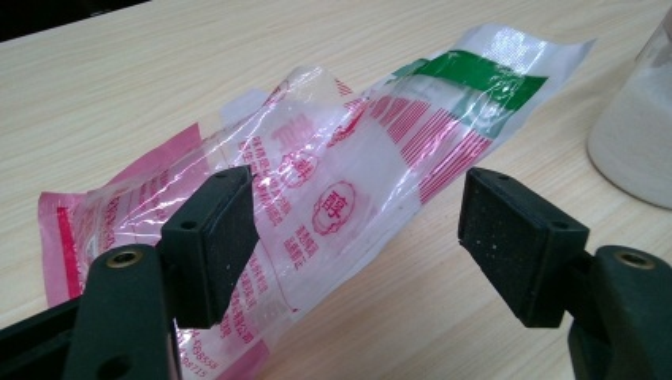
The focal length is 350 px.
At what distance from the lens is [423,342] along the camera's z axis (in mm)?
152

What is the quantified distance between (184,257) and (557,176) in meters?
0.21

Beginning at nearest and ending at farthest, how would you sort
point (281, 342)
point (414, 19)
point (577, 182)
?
point (281, 342), point (577, 182), point (414, 19)

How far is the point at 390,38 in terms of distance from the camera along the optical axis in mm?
321

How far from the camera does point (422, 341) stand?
0.15m

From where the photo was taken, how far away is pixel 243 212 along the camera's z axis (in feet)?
0.30

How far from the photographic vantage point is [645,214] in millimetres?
183

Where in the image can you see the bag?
(333, 197)

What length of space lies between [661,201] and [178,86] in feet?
1.12

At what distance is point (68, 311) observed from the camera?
6.3cm

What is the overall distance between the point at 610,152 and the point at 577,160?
0.02 metres

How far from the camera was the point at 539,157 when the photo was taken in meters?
0.21

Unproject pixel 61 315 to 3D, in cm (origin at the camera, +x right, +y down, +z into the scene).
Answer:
(-5.0, 2.3, 6.2)

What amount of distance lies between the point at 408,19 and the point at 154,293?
1.164 feet

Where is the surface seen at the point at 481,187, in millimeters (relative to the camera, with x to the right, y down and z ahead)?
(35, -1, 83)

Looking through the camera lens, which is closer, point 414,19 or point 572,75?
point 572,75

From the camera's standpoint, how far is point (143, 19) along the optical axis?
0.39 meters

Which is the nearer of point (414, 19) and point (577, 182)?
point (577, 182)
